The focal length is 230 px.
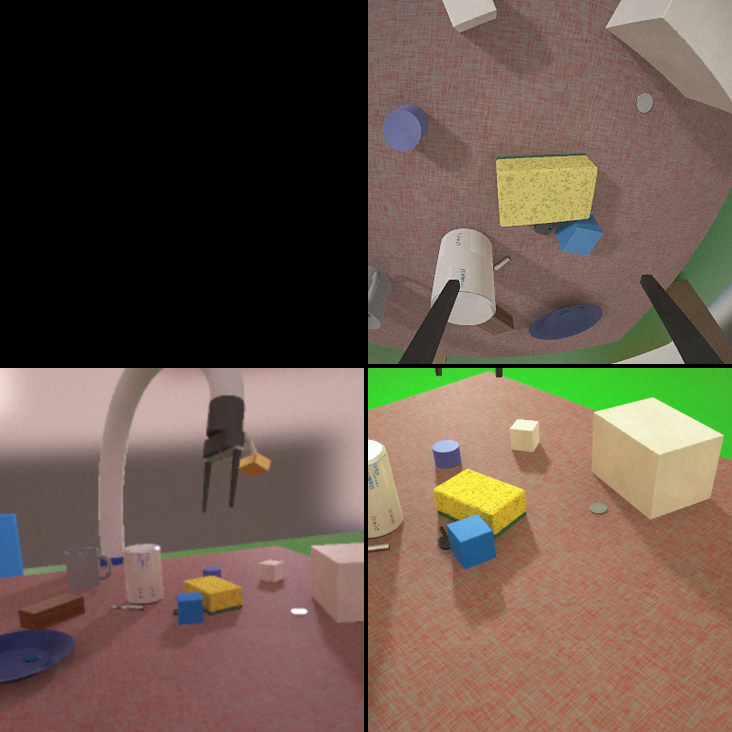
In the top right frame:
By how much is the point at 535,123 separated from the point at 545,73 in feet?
0.184

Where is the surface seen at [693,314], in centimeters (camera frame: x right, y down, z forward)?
(154.1, 137.6, 185.5)

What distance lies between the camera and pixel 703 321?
5.785 feet

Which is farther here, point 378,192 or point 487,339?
point 487,339

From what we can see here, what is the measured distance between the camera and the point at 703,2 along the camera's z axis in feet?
0.404

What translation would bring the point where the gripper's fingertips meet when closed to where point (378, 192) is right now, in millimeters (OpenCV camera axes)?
(-218, -39, 127)

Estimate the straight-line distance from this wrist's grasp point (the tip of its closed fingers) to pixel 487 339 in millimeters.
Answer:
510

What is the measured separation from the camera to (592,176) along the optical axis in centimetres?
24.8

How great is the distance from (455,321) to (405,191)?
170 millimetres

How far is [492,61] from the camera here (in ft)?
0.674

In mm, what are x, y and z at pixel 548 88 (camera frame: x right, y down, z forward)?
(-1, -99, 232)

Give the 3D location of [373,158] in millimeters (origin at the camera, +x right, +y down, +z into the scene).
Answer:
(-207, -28, 217)

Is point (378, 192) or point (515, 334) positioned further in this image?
point (515, 334)

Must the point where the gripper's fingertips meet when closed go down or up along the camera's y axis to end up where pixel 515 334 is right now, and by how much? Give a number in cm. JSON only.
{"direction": "down", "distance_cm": 31.5}

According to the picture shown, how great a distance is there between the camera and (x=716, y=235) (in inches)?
80.85

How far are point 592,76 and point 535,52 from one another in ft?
0.225

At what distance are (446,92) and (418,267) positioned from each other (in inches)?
10.67

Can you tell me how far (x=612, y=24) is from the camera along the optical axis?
0.648 ft

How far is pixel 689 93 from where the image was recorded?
24.6 centimetres

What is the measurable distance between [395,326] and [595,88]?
0.626 metres

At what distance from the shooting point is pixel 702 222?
0.424 m

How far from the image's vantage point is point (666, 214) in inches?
14.80

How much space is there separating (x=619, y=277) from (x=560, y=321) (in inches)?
7.02
